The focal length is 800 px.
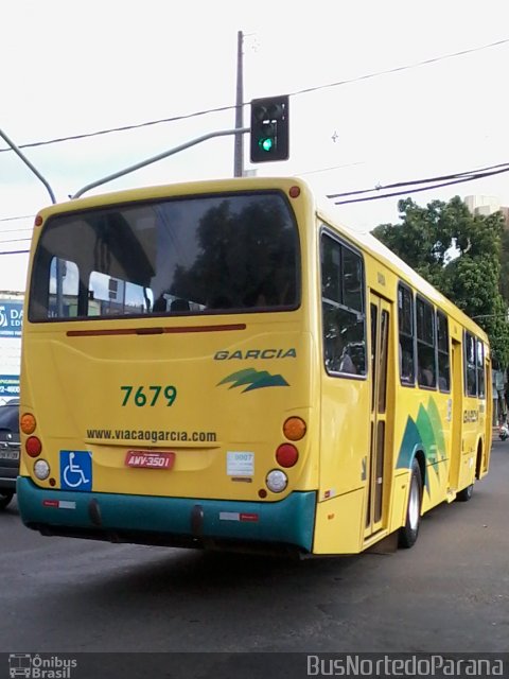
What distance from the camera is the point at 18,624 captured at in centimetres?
573

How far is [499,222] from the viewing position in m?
35.1

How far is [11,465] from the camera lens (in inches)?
445

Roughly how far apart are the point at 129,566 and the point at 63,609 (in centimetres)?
177

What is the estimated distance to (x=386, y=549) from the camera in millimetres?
8820

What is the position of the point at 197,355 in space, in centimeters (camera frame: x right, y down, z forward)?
(-43, 12, 603)

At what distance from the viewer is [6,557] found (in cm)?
823

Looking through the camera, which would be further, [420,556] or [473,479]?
[473,479]

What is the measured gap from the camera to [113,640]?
5.41 meters

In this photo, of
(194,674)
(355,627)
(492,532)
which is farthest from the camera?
(492,532)

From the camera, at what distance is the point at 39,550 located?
8711 millimetres

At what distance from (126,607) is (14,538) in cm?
365

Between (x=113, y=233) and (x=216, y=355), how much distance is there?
143 centimetres

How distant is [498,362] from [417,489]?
87.6 ft

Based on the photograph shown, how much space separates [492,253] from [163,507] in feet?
99.7

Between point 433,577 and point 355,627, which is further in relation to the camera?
point 433,577

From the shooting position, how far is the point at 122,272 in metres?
6.46

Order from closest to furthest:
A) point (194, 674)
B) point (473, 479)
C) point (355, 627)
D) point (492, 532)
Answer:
1. point (194, 674)
2. point (355, 627)
3. point (492, 532)
4. point (473, 479)

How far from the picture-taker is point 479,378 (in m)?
14.5

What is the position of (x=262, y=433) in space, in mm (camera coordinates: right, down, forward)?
(57, 676, 5766)

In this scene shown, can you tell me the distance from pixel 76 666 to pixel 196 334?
7.98 feet

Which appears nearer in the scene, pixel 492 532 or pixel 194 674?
pixel 194 674

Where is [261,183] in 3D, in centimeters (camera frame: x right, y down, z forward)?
(5, -119, 610)
